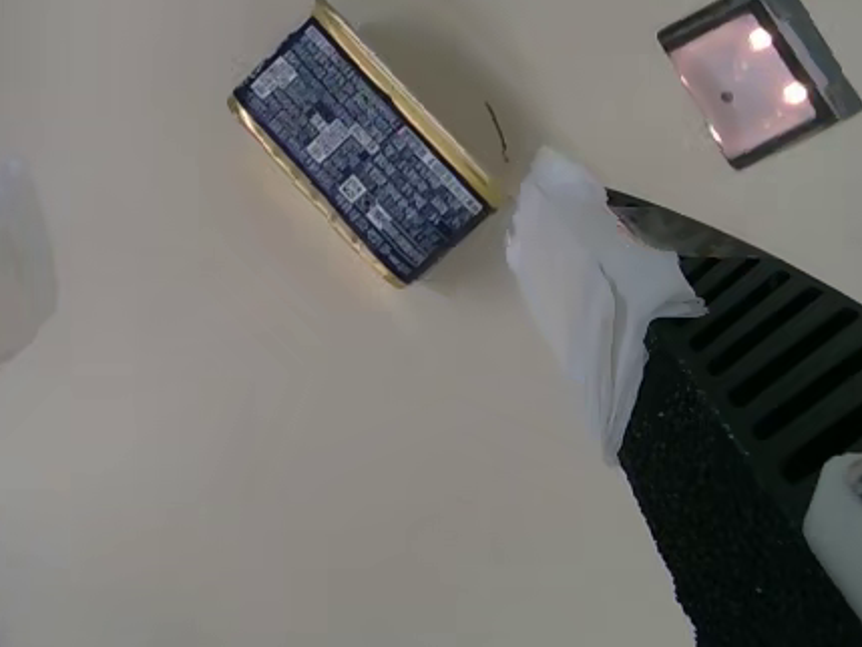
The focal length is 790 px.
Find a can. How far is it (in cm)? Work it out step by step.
Location: (356, 143)
Opposite edges: (273, 53), (452, 245)
Span in the image = √((452 − 273)² + (245 − 53)²) = 262 px
Real span ≈ 9.3 cm
Depth = focal length × real span ÷ span in the image = 790 × 9.3 ÷ 262 = 28.0 cm
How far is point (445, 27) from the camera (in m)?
0.321
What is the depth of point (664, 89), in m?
0.303
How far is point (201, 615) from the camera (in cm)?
32.4
